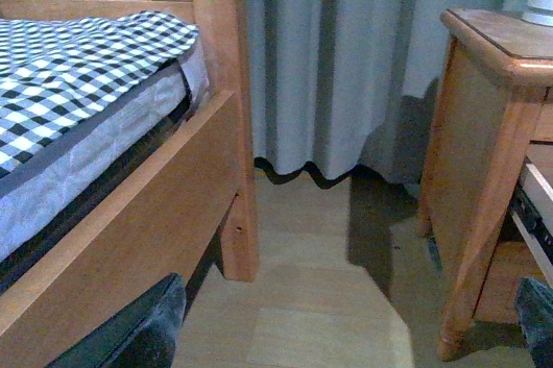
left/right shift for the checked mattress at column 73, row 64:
21.9 centimeters left
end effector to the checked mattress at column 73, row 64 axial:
30.1 centimeters
